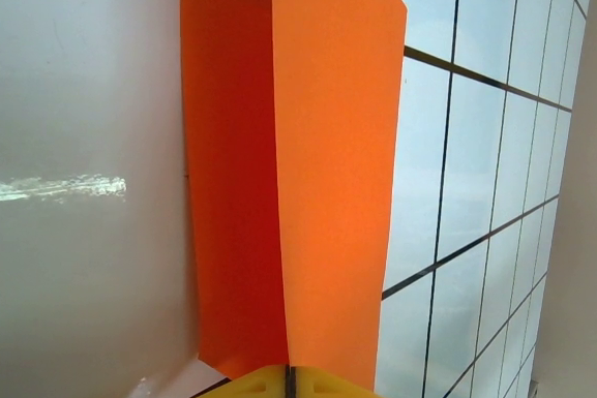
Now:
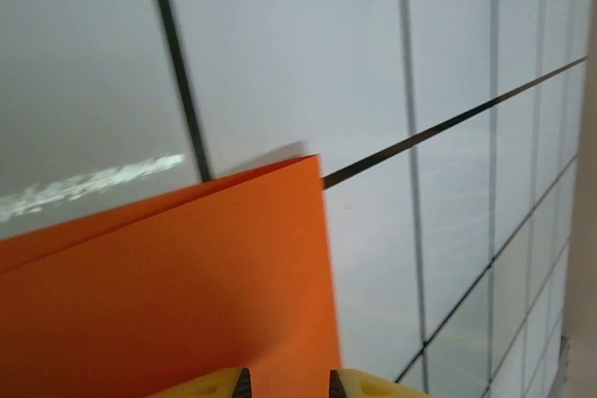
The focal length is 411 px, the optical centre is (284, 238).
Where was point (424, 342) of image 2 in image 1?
[434, 263]
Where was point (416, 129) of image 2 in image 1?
[453, 62]
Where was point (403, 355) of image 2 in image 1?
[419, 258]
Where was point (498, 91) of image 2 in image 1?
[508, 83]
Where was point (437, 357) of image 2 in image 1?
[441, 288]
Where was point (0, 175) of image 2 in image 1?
out of view
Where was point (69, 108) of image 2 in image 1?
out of view
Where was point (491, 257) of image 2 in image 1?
[489, 231]
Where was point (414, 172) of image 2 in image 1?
[448, 97]
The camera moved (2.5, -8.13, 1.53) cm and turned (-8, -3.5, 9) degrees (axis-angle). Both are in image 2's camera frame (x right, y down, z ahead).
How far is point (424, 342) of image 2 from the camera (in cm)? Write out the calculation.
Match in image 1: (434, 263)
Lens distortion: small
Corrected for the turn = (434, 263) rotated by (8, 3.5, -9) degrees = (462, 179)
Shift in y = 179 - 342 = -163 px
Pixels from centre = 179 - 238 = -59 px
Depth = (focal length × move down - pixels from centre × move ahead) / shift = (411 × (-8.13) - (-59) × 1.53) / (-163) = (-3341.43 - (-90.27)) / (-163) = -3251.16 / (-163) = 19.9 cm
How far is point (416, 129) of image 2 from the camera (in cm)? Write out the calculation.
Match in image 1: (453, 62)
Lens distortion: small
Corrected for the turn = (453, 62) rotated by (8, 3.5, -9) degrees = (460, -47)
Shift in y = -47 - 129 = -176 px
Pixels from centre = -47 - 238 = -285 px
Depth = (focal length × move down - pixels from centre × move ahead) / shift = (411 × (-8.13) - (-285) × 1.53) / (-176) = (-3341.43 - (-436.05)) / (-176) = -2905.38 / (-176) = 16.5 cm
